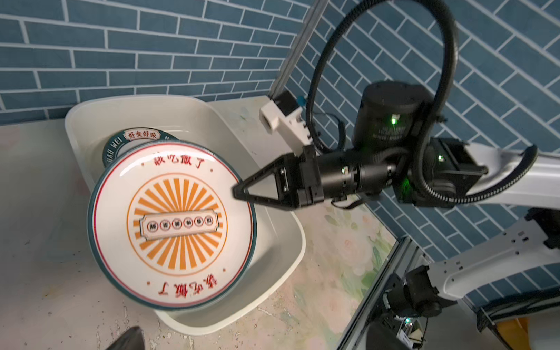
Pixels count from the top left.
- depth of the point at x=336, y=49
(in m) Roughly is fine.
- 0.87 m or so.
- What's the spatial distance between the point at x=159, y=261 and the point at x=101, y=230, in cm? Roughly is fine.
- Around 6 cm, point to point.
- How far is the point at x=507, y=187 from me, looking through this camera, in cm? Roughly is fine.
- The depth is 28 cm.
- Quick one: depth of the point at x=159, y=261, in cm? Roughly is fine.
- The camera is 22 cm from the point at x=159, y=261.
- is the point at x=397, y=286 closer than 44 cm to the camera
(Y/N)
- N
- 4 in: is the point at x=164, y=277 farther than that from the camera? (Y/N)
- Y
